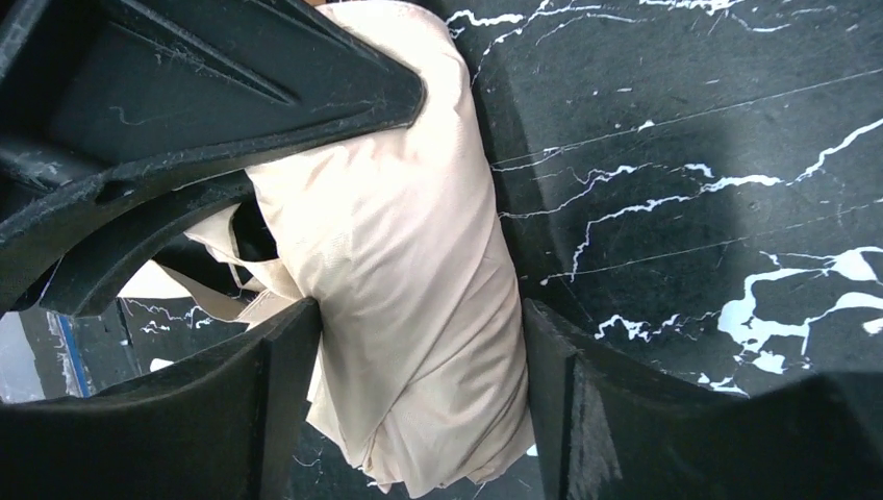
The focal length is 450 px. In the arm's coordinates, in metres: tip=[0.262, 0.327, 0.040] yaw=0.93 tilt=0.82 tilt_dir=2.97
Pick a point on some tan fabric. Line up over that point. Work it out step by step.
Tan fabric: at (378, 203)
Going straight down, the gripper lands at: (418, 308)
Offset right in the image ≈ -0.001 m
Offset up in the image ≈ 0.036 m
Image right, in the arm's axes = (cos(yaw), sin(yaw)) = (cos(0.93), sin(0.93)) = (0.598, 0.802)
Image up, in the arm's axes = (-sin(yaw), cos(yaw)) = (-0.802, 0.598)
Move = offset right · image right + offset up · image up = -0.001 · (0.598, 0.802) + 0.036 · (-0.802, 0.598) = (-0.029, 0.021) m
New position = tip + move = (0.262, 0.327) + (-0.029, 0.021) = (0.233, 0.348) m
Length of the move = √((-0.029)² + 0.021²) = 0.036 m
Lined up before moving (within 0.02 m)? 0.036 ≥ 0.02, so no
